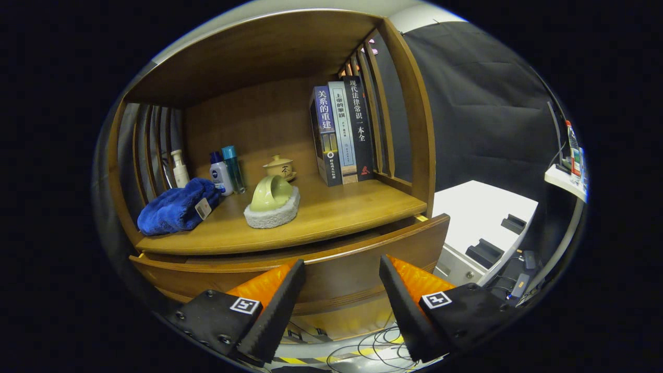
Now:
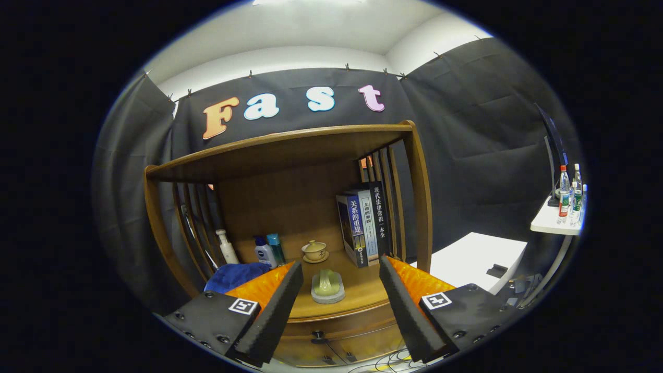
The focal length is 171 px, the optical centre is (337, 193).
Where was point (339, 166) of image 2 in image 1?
[317, 80]
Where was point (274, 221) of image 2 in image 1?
[236, 139]
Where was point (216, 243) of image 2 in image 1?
[170, 167]
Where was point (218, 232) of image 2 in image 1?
[173, 153]
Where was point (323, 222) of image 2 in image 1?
[294, 137]
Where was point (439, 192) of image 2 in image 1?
[436, 137]
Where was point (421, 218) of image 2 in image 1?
[411, 83]
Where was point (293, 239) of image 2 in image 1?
[256, 157]
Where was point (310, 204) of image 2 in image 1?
[278, 117]
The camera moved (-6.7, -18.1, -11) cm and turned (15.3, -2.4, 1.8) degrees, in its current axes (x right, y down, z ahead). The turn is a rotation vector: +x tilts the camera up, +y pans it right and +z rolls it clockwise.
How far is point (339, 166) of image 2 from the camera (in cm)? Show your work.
Same point in image 1: (317, 80)
Lens distortion: too large to triangulate
Depth by eye ≈ 65.7 cm
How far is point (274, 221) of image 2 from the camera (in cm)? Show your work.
Same point in image 1: (236, 139)
Lens distortion: too large to triangulate
Depth by eye ≈ 60.5 cm
